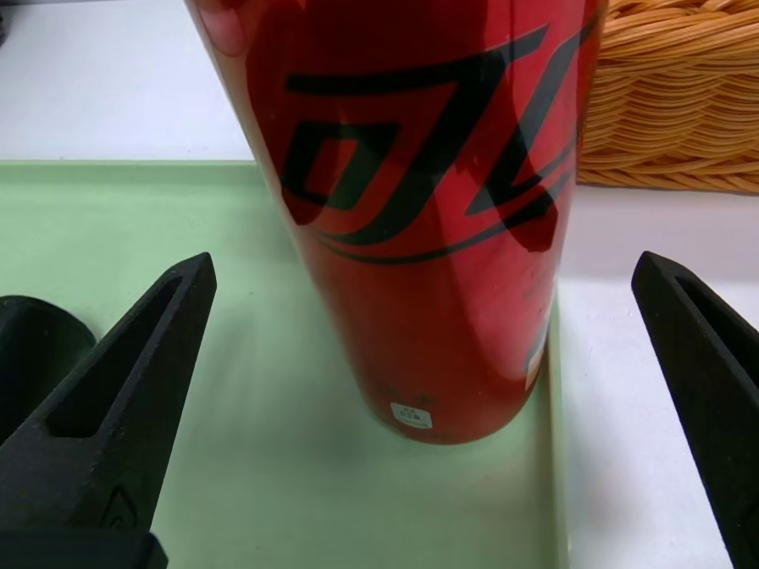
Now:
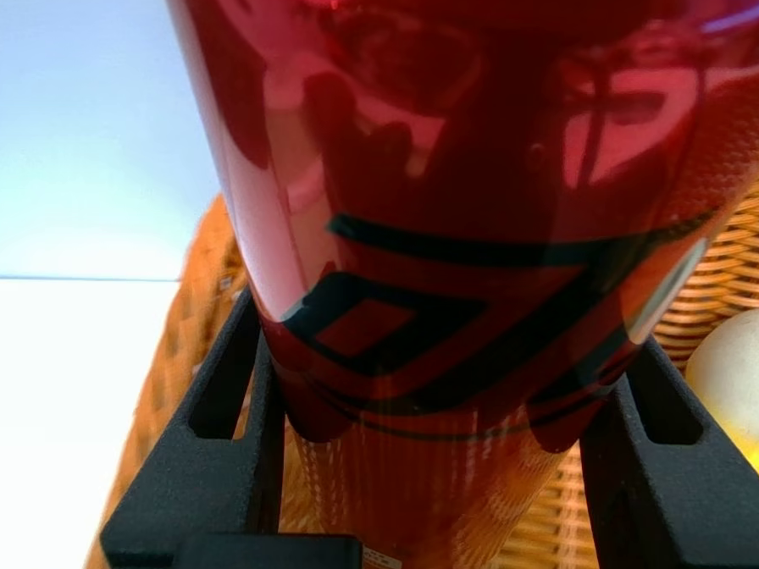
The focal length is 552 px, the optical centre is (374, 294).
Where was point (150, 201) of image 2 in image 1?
out of view
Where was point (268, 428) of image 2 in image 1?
on the gripper
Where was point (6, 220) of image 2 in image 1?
out of view
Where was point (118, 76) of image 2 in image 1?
out of view
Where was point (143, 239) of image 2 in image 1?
out of view
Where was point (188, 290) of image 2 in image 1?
out of view
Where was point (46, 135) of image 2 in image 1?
out of view
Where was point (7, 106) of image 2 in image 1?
out of view
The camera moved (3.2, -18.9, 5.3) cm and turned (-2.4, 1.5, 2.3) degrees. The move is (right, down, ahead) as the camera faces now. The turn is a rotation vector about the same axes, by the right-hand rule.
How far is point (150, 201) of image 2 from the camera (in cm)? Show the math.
In image 1: out of view, so can't triangulate
Depth by eye ≈ 21.4 cm
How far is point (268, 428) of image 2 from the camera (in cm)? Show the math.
In image 1: it moves with the camera, so can't triangulate
Depth by eye ≈ 8.9 cm
